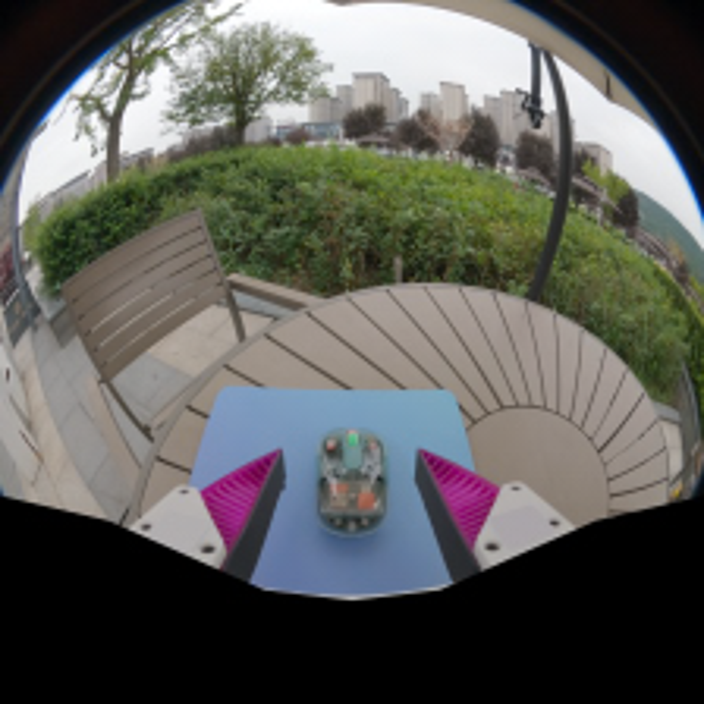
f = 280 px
**Question:** Estimate how far from the lens the spot at (199, 473) is. Report lengths in cm. Format: JSON
**Answer:** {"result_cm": 20.6}

**Question:** I want to know how far the spot at (444, 388) is from the camera. Report lengths in cm. Format: JSON
**Answer:** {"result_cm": 30.0}

**Question:** What distance separates the spot at (561, 359) from the camera in cm? Format: JSON
**Answer:** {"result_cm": 34.2}

